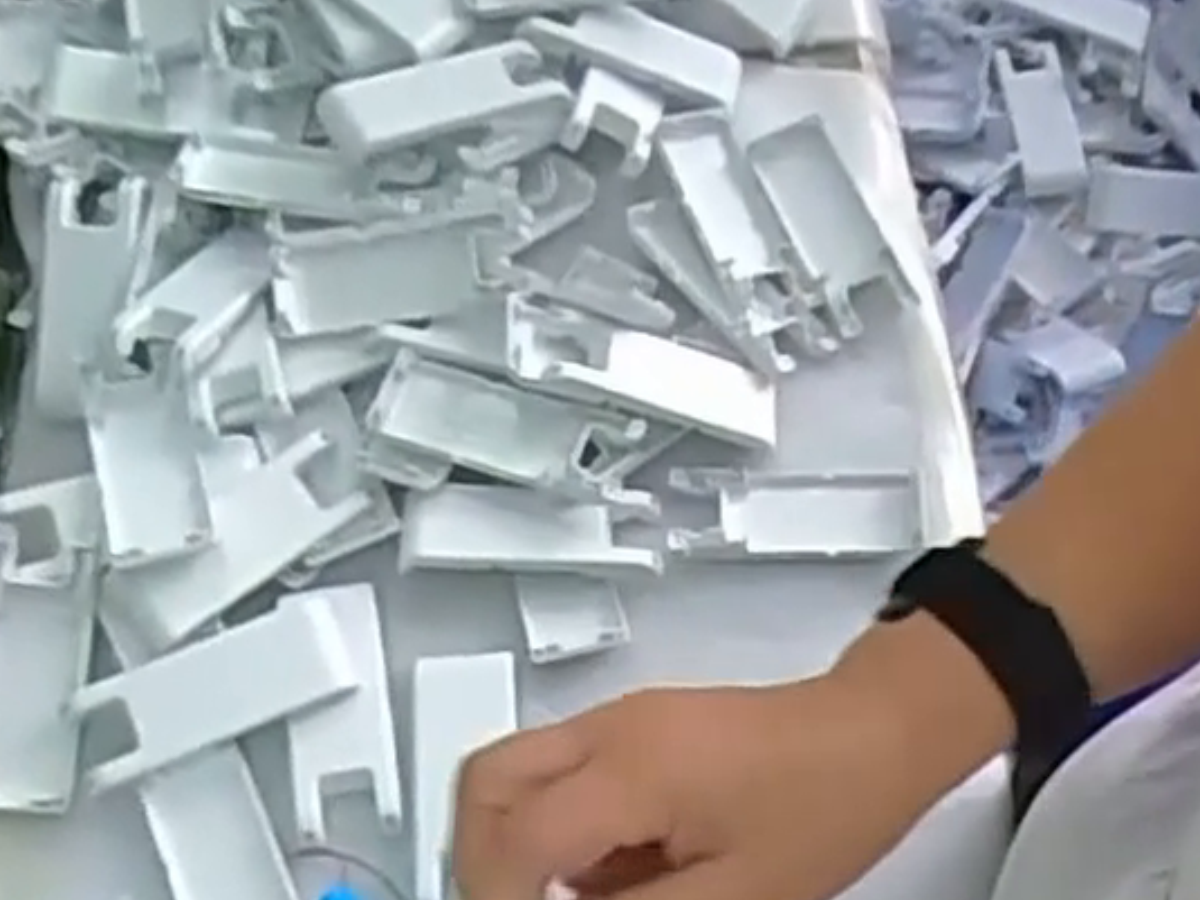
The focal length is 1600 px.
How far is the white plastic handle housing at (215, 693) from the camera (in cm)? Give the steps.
Opposite edges: (89, 773), (351, 660)
Actual size ≈ 10.8 cm
Size in pixels = sqrt((351 - 89)^2 + (773 - 660)^2) = 285 px
Depth = focal length * actual size / size in pixels = 1600 * 10.8 / 285 = 60.6 cm
